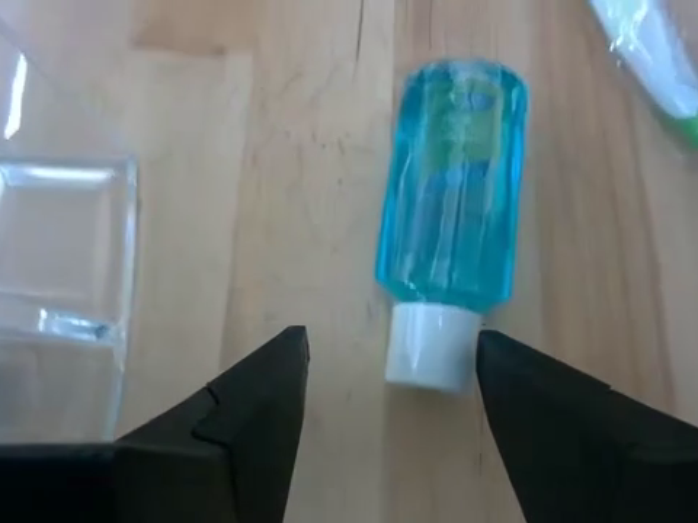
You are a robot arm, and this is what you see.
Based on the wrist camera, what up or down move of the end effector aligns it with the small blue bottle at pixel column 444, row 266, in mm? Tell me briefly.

Go 15 millimeters up.

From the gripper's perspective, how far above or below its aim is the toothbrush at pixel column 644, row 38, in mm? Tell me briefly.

The toothbrush is 72 millimeters up.

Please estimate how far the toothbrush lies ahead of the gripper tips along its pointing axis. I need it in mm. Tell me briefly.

Approximately 59 millimeters.

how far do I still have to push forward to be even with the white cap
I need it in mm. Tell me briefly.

8 millimeters ahead.

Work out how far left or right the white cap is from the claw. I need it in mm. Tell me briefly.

From here, 11 millimeters right.

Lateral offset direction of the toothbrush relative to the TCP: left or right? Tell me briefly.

Easy: right.

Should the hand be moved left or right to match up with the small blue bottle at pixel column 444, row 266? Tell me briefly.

Hmm, right.

